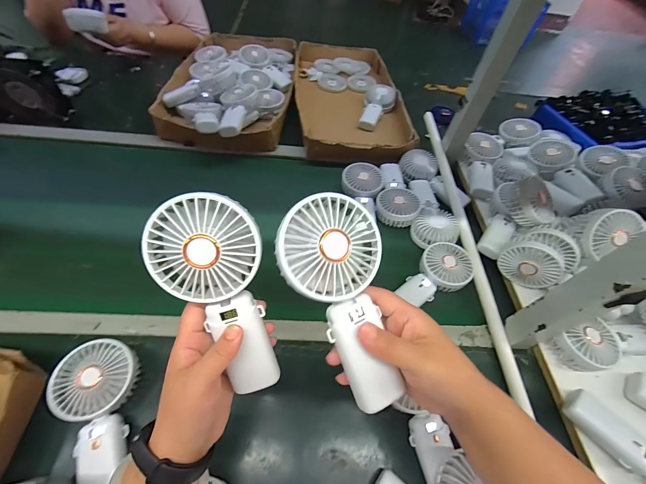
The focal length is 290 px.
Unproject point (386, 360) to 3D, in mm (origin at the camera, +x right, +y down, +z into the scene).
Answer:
(49, 93, 229)

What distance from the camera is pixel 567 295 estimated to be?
363 mm

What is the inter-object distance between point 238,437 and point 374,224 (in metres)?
0.389

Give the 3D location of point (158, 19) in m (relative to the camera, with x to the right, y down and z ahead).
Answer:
(-0.518, -0.701, 0.924)

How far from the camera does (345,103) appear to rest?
83.0 centimetres

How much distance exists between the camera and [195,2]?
3.113ft

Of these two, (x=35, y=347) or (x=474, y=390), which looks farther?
(x=35, y=347)

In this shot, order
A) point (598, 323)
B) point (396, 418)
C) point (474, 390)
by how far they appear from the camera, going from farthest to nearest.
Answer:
point (598, 323) → point (396, 418) → point (474, 390)

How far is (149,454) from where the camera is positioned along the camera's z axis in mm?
226

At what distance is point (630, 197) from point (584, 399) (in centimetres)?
41.0

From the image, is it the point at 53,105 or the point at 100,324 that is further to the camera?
the point at 53,105

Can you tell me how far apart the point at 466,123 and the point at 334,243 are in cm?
54.7

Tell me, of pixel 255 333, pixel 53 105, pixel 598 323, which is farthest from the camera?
pixel 53 105

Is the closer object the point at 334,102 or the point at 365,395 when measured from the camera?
the point at 365,395

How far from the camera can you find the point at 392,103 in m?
0.828

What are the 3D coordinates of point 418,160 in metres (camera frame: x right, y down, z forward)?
(0.216, -0.184, 0.665)

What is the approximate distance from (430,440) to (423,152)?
555mm

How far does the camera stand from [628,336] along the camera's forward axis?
432 mm

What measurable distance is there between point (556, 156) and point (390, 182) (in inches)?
14.30

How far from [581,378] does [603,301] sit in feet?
0.644

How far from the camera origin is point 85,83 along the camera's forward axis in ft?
2.633

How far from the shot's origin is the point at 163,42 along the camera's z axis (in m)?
0.929

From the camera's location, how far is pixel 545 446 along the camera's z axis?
8.80 inches
